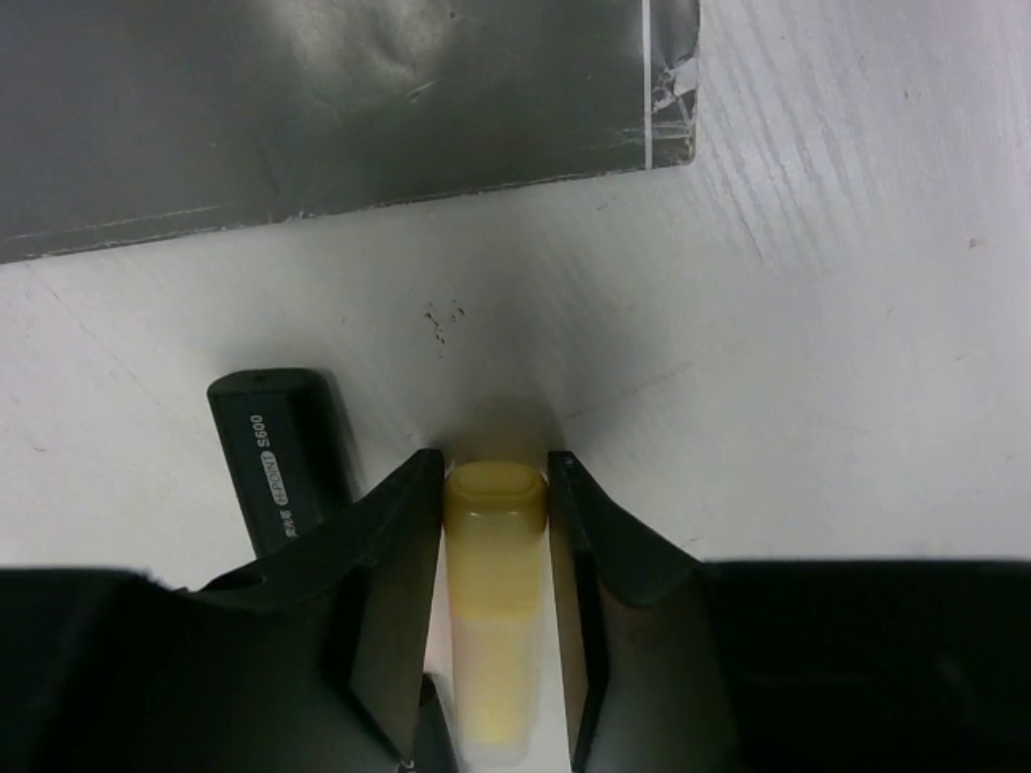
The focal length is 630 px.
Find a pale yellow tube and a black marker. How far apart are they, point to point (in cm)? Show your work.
Pale yellow tube: at (495, 556), depth ~ 13.6 cm
Black marker: at (282, 451), depth ~ 13.5 cm
Gap in the image plane ~ 5.1 cm
Depth gap = 13.6 - 13.5 = 0.1 cm
Straight-line distance = sqrt(gap in the image plane**2 + depth gap**2) = sqrt(5.1**2 + 0.1**2) = 5.1 cm
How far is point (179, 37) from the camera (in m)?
0.099
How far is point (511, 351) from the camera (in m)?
0.135
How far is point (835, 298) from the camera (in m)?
0.128
